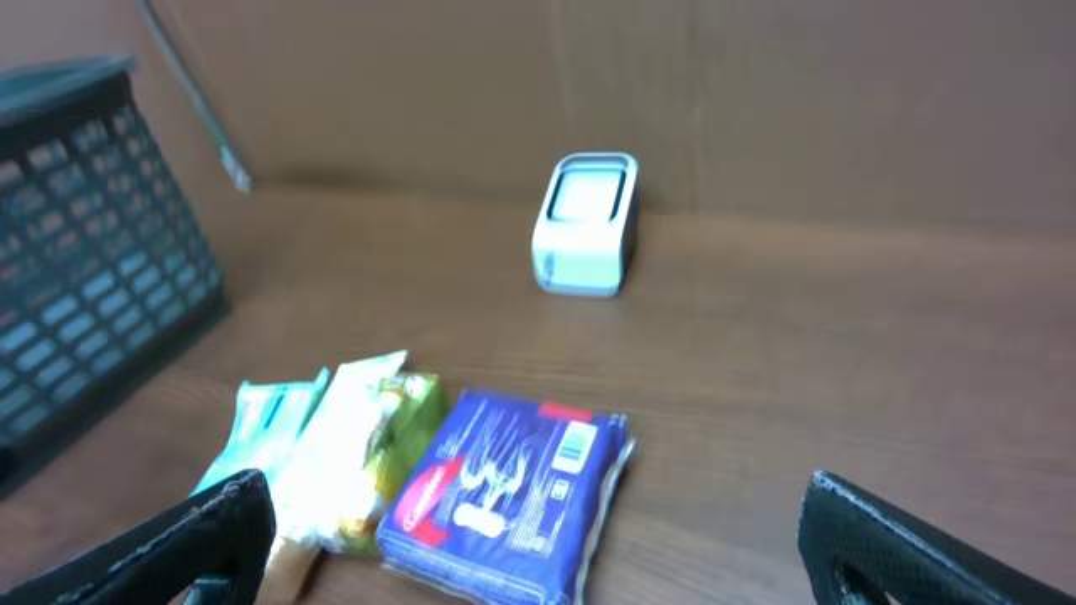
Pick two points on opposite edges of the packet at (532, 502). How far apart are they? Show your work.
Actual size ~ 12.2 cm
Opposite edges: (418, 465), (600, 525)
Size in the image = sqrt((600 - 418)**2 + (525 - 465)**2) = 192 px
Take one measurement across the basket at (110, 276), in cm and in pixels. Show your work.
Actual size ~ 33.5 cm
Opposite edges: (110, 57), (110, 407)
Size in the image = 407 - 57 = 350 px
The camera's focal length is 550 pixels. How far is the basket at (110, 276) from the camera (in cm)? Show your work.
Distance from the camera = focal length * actual size / size in the image = 550 * 33.5 / 350 = 52.6 cm
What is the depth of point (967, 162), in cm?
47.3
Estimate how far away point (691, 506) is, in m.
0.356
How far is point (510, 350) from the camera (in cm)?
50.5
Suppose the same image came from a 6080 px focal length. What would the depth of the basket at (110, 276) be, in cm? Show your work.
Distance from the camera = focal length * actual size / size in the image = 6080 * 33.5 / 350 = 581.9 cm
